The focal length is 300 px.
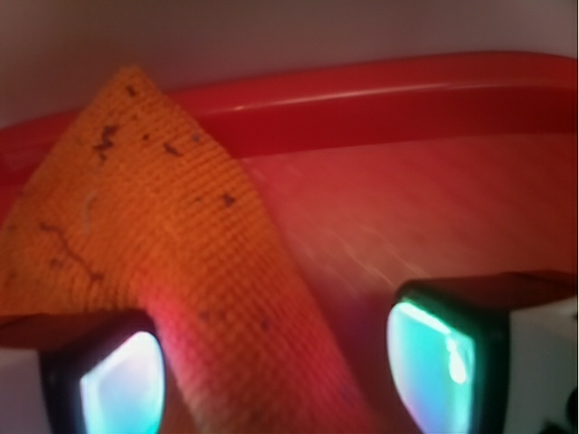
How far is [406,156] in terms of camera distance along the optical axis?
98 millimetres

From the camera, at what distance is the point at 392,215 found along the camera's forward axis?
3.76 inches

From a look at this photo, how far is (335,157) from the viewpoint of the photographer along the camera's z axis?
10.2 cm

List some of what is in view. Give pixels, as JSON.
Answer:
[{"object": "orange rag", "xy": [153, 244]}]

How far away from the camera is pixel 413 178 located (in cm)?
9.6

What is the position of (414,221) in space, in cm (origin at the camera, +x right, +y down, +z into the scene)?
(4.5, 0.0, 9.4)

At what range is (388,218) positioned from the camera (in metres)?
0.096

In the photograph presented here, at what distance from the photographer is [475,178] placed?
0.093 metres

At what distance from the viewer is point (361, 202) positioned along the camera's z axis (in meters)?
0.098

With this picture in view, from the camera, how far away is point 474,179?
0.306 ft
